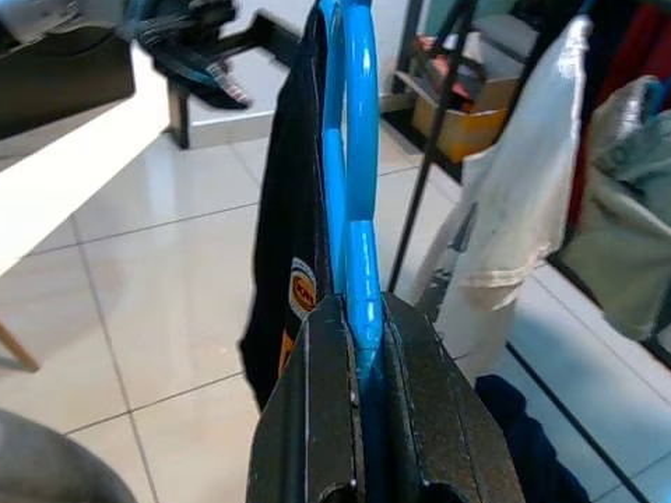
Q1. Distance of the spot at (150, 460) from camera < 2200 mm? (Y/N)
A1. Y

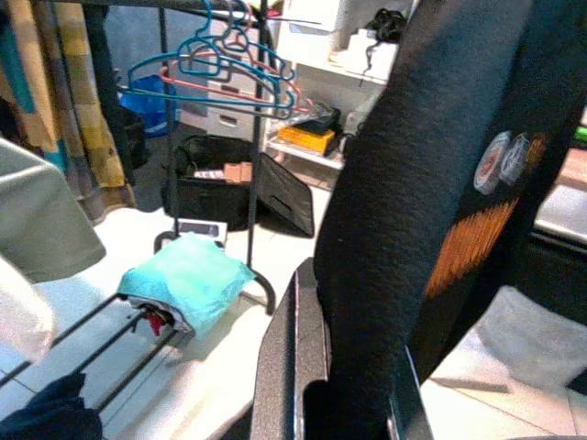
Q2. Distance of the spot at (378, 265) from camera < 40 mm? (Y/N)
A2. N

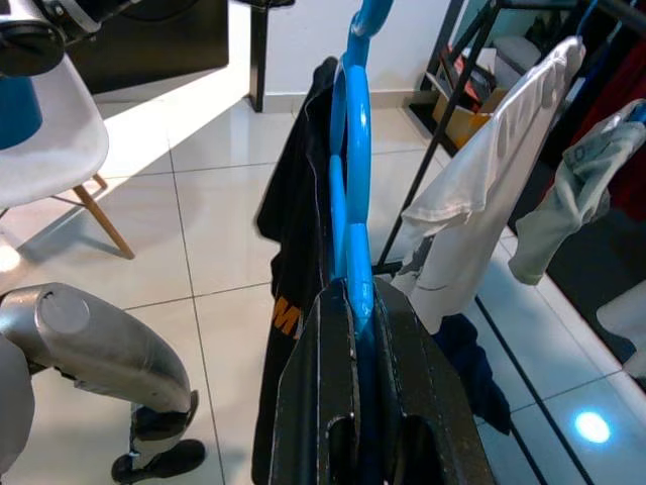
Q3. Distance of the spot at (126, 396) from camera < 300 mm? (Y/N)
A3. N

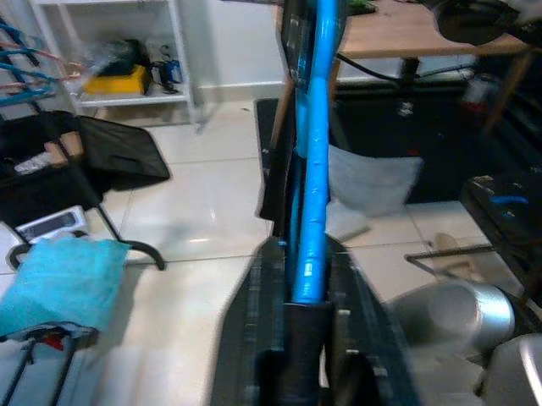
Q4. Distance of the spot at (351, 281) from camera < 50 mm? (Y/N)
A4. N

